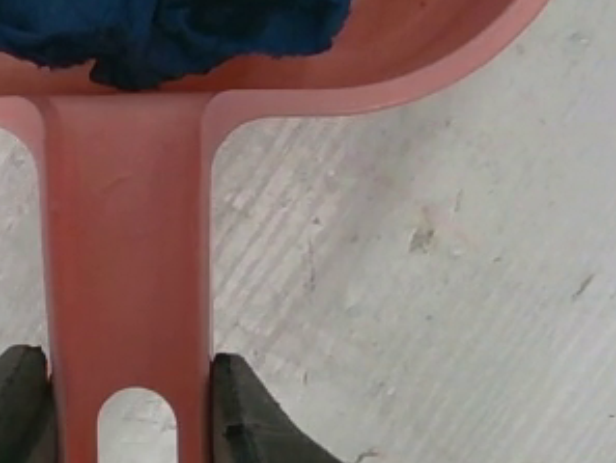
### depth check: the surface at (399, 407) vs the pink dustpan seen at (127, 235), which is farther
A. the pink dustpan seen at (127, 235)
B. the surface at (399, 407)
B

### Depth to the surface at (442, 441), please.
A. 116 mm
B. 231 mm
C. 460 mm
B

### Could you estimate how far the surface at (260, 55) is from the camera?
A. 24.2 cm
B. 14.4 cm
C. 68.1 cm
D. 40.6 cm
B

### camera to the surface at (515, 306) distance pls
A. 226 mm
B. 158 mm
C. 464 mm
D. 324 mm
A

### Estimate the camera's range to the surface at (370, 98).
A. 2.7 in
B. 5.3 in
B

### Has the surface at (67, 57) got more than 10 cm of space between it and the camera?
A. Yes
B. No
A

